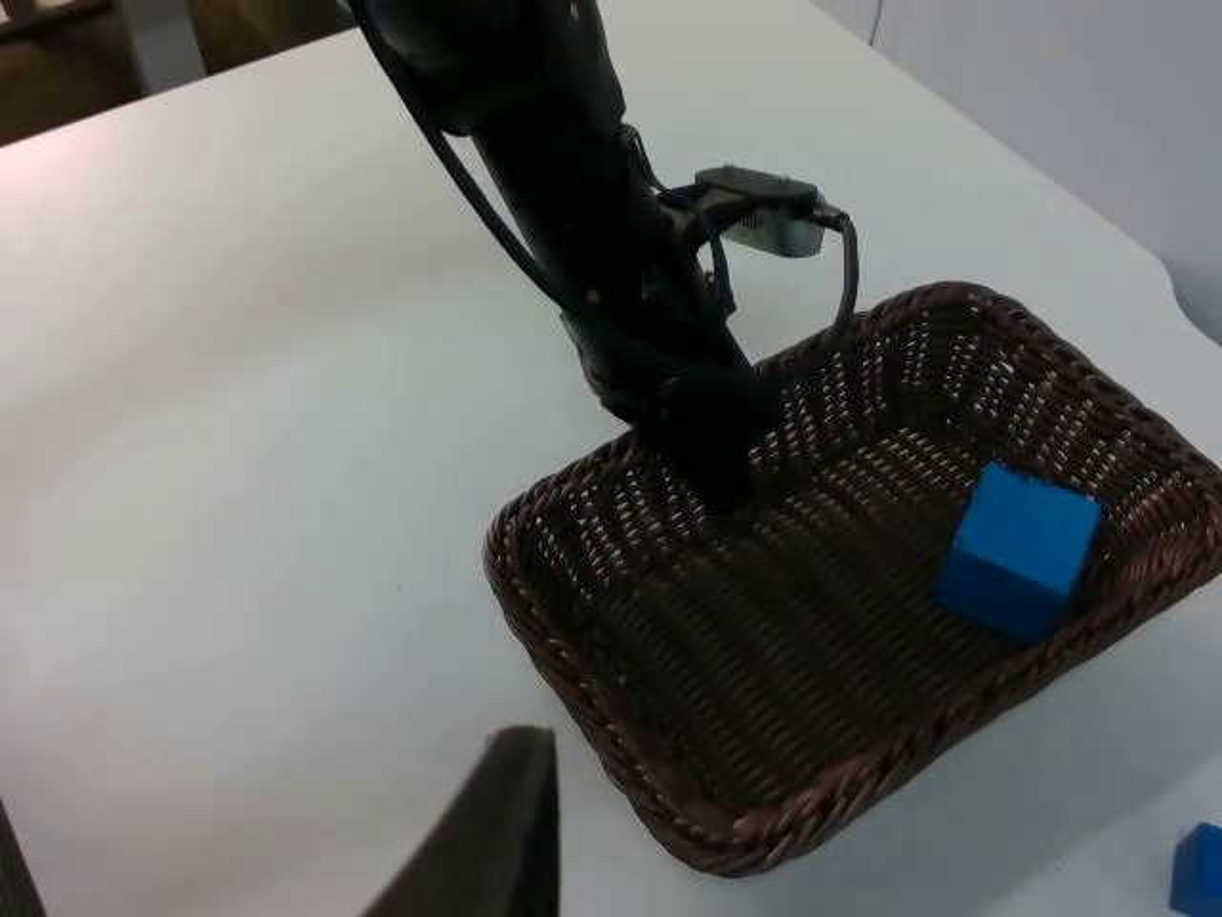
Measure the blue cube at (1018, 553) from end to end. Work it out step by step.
Real size ≈ 7.0 cm
Edges: (988, 626), (1049, 483)
Size in the image = √((1049 − 988)² + (626 − 483)²) = 155 px
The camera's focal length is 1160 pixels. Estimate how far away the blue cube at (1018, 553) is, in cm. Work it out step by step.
Depth = focal length × real size / size in the image = 1160 × 7.0 / 155 = 52.4 cm
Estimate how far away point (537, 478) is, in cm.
60.3
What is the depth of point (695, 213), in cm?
47.3
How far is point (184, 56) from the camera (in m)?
1.244
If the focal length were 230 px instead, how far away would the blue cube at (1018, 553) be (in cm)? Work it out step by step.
Depth = focal length × real size / size in the image = 230 × 7.0 / 155 = 10.4 cm
